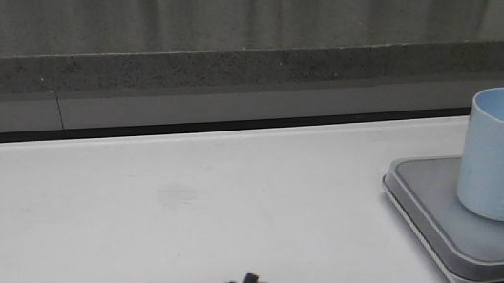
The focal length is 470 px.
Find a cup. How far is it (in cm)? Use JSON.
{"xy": [501, 163], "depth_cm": 33.1}
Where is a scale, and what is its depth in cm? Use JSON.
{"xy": [491, 260], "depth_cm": 33.0}
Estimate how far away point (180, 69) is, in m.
0.51
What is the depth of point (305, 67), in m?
0.53
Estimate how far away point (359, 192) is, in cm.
46.1
